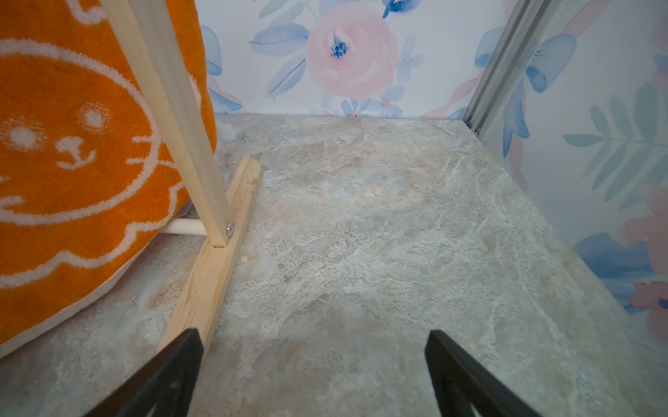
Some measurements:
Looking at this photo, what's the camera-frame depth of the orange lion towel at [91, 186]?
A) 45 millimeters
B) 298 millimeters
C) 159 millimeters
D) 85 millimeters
C
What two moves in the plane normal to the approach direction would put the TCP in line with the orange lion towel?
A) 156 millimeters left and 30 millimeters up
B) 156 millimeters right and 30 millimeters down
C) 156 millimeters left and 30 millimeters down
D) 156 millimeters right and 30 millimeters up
A
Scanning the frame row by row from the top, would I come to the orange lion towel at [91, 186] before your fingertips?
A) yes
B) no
A
